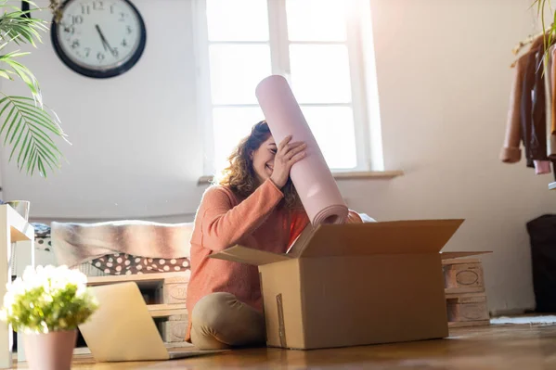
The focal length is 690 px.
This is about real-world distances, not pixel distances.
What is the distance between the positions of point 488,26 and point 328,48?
34.8 inches

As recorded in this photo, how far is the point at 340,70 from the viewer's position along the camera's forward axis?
3.75 meters

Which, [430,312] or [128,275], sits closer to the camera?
[430,312]

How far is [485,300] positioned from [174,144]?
63.5 inches

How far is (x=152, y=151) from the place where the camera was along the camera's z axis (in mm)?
3332

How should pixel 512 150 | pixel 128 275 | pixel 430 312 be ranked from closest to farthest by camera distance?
pixel 430 312 → pixel 128 275 → pixel 512 150

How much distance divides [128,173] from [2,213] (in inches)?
67.7

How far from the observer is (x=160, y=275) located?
2703mm

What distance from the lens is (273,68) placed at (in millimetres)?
3632

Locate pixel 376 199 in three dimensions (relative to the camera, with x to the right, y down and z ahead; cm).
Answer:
(50, 8, 352)

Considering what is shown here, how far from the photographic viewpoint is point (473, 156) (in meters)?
3.65

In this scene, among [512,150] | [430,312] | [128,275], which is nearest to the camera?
[430,312]

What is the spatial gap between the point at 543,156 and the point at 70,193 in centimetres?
217

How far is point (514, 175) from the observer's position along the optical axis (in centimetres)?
367

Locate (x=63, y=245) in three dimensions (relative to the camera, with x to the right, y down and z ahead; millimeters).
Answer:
(-845, 238, 2720)

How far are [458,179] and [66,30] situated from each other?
208cm

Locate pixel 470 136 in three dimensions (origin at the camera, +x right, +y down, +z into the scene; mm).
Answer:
(1018, -256, 3657)

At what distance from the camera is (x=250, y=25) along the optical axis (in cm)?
366

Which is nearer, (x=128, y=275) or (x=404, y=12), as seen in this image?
(x=128, y=275)

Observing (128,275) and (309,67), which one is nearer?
(128,275)

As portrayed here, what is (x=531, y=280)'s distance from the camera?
364cm

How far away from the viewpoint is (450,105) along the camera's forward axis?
144 inches

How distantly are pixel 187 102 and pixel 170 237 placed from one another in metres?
0.85
